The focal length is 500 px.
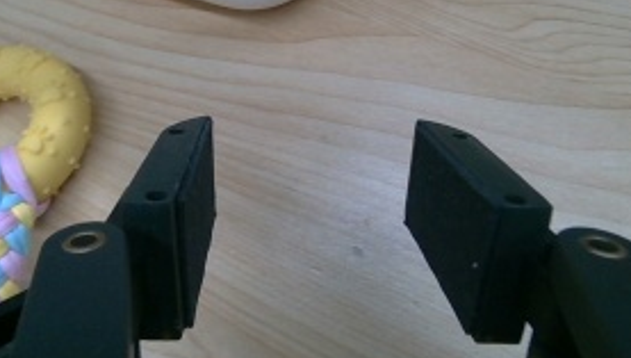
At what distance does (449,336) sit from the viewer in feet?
0.48

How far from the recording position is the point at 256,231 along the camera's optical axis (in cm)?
16.0

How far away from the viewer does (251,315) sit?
5.89 inches

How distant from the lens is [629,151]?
6.69 inches

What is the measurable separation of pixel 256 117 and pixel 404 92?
0.177ft

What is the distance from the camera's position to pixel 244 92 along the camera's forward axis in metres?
0.18

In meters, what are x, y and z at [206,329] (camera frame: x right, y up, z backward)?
(-0.033, -0.044, -0.148)

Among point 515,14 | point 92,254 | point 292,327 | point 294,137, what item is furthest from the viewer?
point 515,14

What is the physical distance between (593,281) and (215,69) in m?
0.15

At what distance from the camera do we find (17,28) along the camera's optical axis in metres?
0.20

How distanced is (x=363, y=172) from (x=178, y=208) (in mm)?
100

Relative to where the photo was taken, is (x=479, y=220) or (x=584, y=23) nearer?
(x=479, y=220)

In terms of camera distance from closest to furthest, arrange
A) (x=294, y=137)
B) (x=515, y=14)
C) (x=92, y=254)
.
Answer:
(x=92, y=254) < (x=294, y=137) < (x=515, y=14)

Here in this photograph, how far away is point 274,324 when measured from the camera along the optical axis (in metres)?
0.15

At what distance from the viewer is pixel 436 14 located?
193mm

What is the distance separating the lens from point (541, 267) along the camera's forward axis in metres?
0.08

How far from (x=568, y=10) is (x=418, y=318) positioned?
0.434 ft

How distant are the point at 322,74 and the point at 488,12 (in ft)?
0.23

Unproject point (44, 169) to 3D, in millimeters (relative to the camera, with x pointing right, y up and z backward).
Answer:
(-85, 3, -149)

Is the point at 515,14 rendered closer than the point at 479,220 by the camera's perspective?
No

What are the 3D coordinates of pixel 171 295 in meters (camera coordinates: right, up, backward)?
(-0.022, -0.018, -0.076)

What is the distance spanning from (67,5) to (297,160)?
125 mm

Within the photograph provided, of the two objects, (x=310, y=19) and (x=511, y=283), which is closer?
(x=511, y=283)
